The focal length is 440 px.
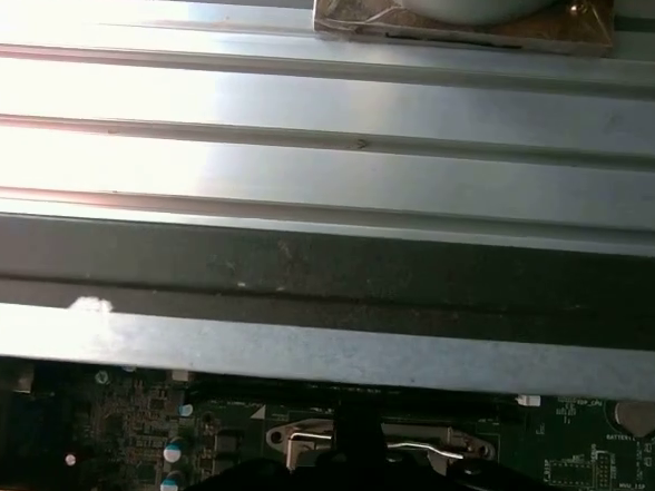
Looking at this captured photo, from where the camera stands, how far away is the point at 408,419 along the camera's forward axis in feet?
0.644

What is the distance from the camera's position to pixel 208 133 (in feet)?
0.787

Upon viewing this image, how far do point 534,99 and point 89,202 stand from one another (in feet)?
0.798

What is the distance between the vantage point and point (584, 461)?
195 mm

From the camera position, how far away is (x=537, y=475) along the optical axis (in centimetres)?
19.5

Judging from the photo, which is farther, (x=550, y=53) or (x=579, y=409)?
(x=550, y=53)

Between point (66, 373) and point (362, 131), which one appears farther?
point (362, 131)

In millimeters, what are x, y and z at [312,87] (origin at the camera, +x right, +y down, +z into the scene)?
(-8, -85, 240)

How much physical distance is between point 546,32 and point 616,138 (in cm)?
6.8

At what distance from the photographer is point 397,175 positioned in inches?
9.26

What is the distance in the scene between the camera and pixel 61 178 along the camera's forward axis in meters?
0.234

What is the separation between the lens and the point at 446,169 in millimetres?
235

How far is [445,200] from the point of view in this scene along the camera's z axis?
23.3 centimetres

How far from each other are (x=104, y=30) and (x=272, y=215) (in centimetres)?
14.1

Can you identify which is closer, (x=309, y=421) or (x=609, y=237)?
(x=309, y=421)

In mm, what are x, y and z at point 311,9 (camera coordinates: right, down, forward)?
(-9, -130, 246)

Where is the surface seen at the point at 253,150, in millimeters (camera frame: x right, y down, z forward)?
(-39, -50, 237)

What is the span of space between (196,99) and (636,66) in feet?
0.788

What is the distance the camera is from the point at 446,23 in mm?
236

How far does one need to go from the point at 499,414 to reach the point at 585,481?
1.95 inches

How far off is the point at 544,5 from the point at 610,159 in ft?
0.292
